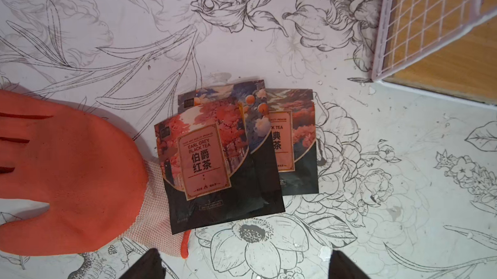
Find: distance between gripper tips and the orange rubber glove seen at x=70, y=161. No need to be exact.
Answer: 0.17 meters
